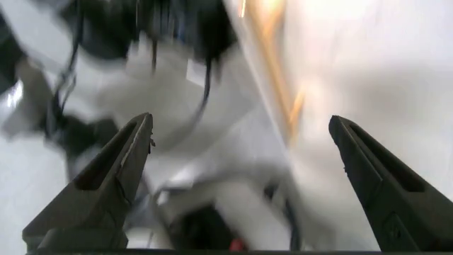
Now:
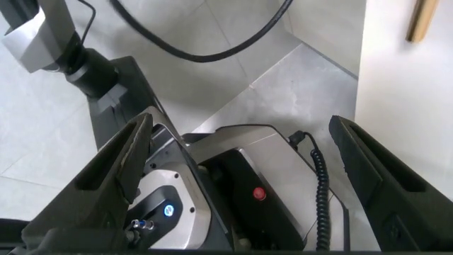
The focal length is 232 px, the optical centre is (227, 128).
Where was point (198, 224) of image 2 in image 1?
out of view
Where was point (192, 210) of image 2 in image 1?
out of view
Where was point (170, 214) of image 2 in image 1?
out of view
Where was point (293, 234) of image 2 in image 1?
out of view
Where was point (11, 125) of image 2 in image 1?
out of view
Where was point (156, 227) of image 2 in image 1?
out of view
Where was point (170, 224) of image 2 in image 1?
out of view
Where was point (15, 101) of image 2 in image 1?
out of view
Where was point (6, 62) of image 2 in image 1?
out of view
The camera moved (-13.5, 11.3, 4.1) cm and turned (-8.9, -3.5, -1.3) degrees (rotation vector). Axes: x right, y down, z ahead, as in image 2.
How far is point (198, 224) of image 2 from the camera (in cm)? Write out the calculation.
In image 1: out of view, so can't triangulate
Depth: about 33.4 cm
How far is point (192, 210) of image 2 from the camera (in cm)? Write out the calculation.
In image 1: out of view, so can't triangulate
Depth: about 34.3 cm
